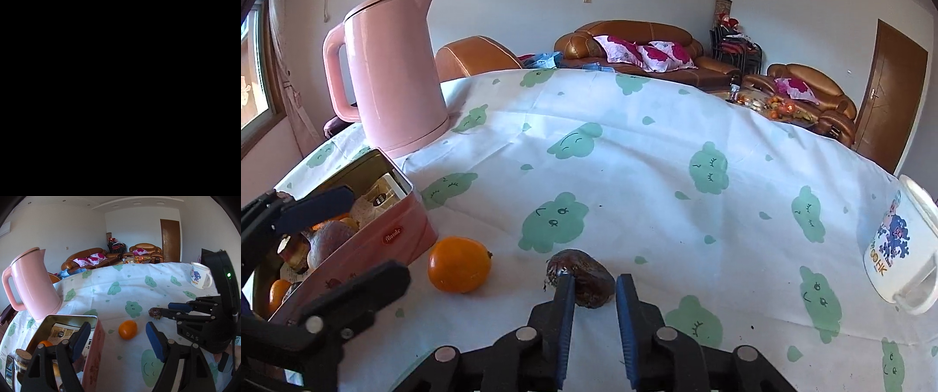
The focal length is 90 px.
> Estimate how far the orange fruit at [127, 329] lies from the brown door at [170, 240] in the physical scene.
about 4.46 m
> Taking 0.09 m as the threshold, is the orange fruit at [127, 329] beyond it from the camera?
yes
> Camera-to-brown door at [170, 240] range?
about 2.93 m
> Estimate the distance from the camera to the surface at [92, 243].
about 3.05 m
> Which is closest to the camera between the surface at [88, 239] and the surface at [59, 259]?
the surface at [59, 259]
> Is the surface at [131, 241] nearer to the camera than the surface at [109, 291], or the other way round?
the surface at [109, 291]
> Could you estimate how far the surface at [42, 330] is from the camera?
about 0.16 m
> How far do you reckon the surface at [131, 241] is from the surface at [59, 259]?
about 3.16 m
